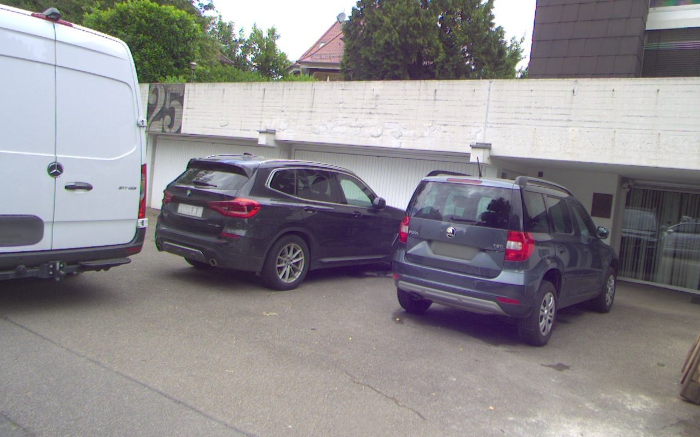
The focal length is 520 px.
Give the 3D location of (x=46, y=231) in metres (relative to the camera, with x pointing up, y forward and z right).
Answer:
(-0.11, 5.05, -2.72)

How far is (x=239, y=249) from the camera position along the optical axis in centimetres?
628

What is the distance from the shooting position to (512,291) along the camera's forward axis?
189 inches

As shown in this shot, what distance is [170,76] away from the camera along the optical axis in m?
16.0

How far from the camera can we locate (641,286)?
973 centimetres

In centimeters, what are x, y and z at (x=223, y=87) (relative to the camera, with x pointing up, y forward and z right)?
(318, 1343, -312)

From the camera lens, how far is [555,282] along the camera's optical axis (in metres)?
5.50

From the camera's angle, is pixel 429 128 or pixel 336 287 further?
pixel 429 128

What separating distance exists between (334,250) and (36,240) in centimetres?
362

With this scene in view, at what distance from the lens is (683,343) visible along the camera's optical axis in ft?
18.6

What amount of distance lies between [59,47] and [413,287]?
399cm

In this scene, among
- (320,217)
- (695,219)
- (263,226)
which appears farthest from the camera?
(695,219)

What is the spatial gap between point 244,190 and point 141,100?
144 centimetres

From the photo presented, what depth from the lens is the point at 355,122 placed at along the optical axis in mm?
10900

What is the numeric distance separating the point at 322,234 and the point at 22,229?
3353 mm

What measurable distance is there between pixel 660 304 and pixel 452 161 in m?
4.45

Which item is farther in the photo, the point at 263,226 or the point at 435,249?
the point at 263,226

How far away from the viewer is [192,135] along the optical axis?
46.9 ft

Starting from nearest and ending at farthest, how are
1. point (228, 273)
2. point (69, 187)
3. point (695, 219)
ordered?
1. point (69, 187)
2. point (228, 273)
3. point (695, 219)

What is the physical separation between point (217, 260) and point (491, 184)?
5.46 meters

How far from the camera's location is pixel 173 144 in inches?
615

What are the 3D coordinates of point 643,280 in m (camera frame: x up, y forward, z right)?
(-1.23, 10.13, 6.05)

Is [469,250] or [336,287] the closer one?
[469,250]
